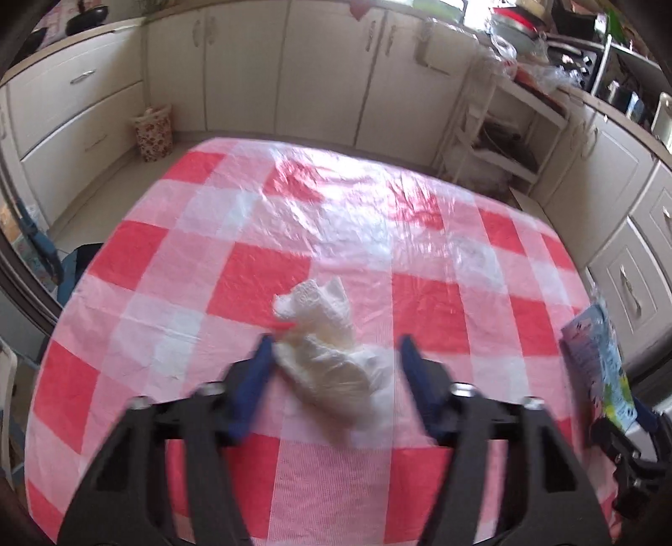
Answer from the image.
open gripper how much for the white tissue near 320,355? 3.6 centimeters
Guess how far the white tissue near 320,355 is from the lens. 10.9 centimeters
